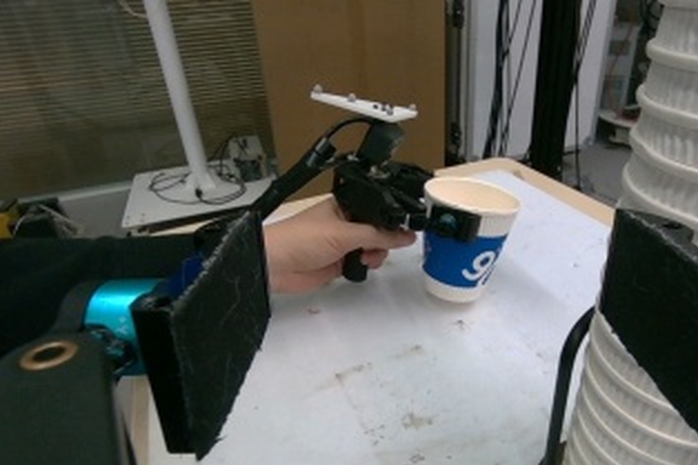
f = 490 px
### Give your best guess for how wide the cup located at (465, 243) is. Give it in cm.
6.5 cm

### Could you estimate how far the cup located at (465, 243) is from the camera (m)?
0.388 m

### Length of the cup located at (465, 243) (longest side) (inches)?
4.3 in

